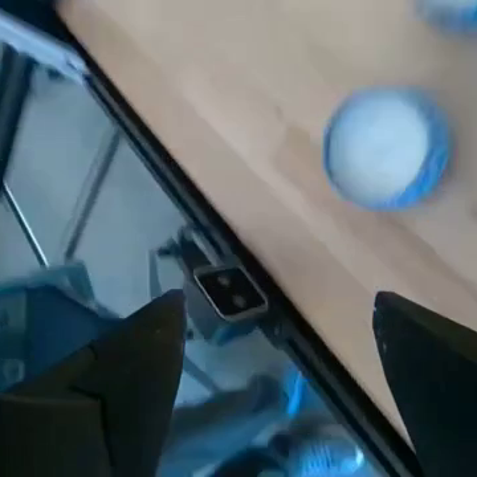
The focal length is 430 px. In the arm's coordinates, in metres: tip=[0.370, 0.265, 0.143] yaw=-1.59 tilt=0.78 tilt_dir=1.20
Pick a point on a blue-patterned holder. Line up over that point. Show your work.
Blue-patterned holder: pixel (424, 183)
Going straight down, the gripper lands at: (472, 247)
Error right in the image ≈ -0.016 m
Error up in the image ≈ 0.033 m
Image right, in the arm's axes = (cos(yaw), sin(yaw)) = (cos(-1.59), sin(-1.59)) = (-0.019, -1.000)
Image up, in the arm's axes = (-sin(yaw), cos(yaw)) = (1.000, -0.019)
Move = error right × image right + error up × image up = -0.016 × (-0.019, -1.000) + 0.033 × (1.000, -0.019) = (0.033, 0.015) m
Target = tip + move = (0.370, 0.265) + (0.033, 0.015) = (0.403, 0.280) m
Length of the move = √(0.033² + 0.015²) = 0.036 m
Already lined up (within 0.02 m)? 0.036 ≥ 0.02, so no
